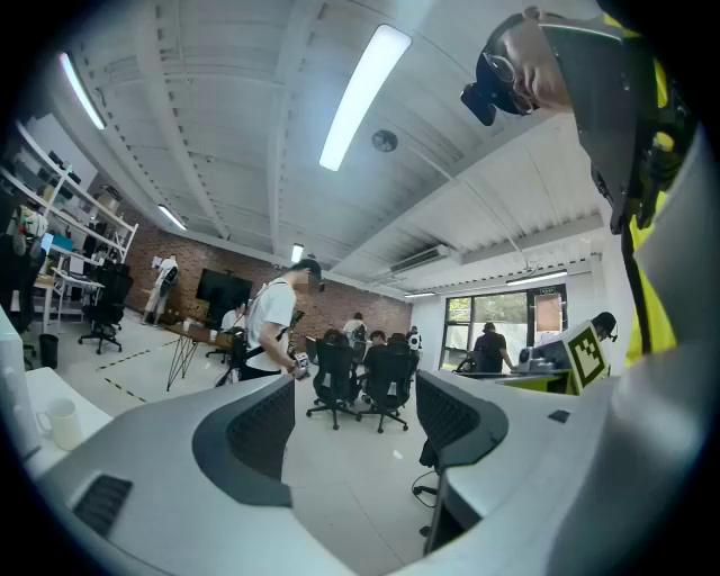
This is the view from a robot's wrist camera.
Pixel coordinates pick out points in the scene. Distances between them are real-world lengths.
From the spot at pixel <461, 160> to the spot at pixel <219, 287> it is 473 cm.
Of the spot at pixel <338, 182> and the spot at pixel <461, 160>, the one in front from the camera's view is the spot at pixel <461, 160>.
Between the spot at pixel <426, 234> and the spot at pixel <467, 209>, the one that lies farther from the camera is the spot at pixel <426, 234>.
